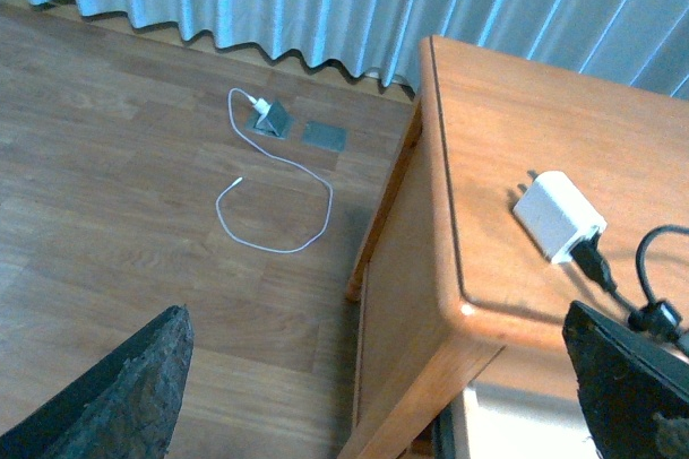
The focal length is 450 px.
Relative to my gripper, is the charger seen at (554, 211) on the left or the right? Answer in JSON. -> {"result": "right"}
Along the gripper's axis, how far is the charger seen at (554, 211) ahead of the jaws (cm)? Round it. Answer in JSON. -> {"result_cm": 17}
